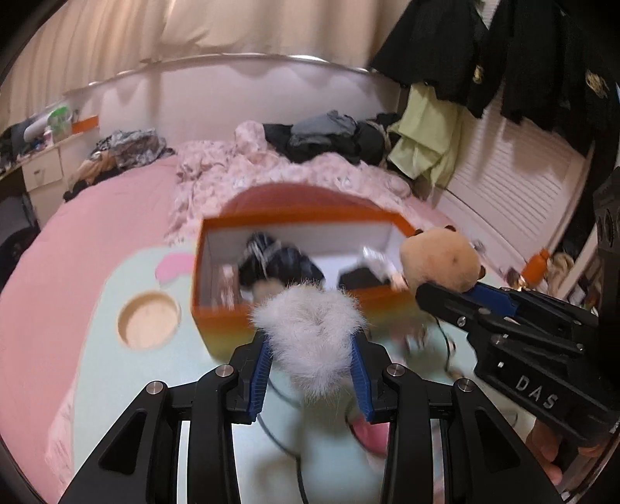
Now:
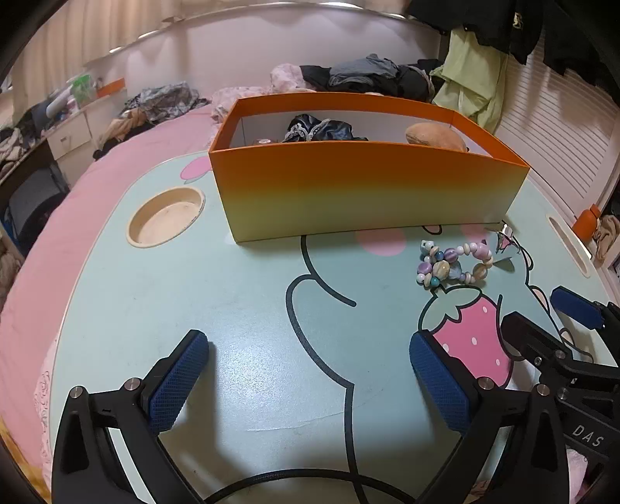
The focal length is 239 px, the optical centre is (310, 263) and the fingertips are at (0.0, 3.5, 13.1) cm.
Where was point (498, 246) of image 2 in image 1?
[421, 342]
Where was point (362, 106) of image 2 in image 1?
[311, 220]
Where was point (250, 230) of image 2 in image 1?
[222, 349]
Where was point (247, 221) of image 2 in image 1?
[220, 346]
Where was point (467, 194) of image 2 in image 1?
[391, 313]
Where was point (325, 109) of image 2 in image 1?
[279, 223]
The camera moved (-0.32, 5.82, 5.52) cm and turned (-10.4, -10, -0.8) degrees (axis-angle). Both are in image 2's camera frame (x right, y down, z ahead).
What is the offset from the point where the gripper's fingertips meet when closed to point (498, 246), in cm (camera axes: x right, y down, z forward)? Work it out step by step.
In image 1: (421, 342)
Lens distortion: too large to triangulate
Depth ~ 14.1 cm
Right of the camera ~ 14.4 cm
Down from the camera ~ -1.3 cm
Offset = (right, down, depth) - fingertips = (14.4, -1.3, 14.1) - (0.0, 3.5, 13.1) = (14.4, -4.8, 1.0) cm
If I closed now, would that point be between the fingertips? no
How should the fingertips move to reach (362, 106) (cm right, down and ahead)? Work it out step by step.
In image 1: (311, 220)
Lens distortion: too large to triangulate
Depth ~ 19.3 cm
Right of the camera ~ 5.1 cm
Down from the camera ~ -15.4 cm
Offset = (right, down, depth) - fingertips = (5.1, -15.4, 19.3) - (0.0, 3.5, 13.1) = (5.1, -18.9, 6.2) cm
If I closed now, would that point be between the fingertips? no
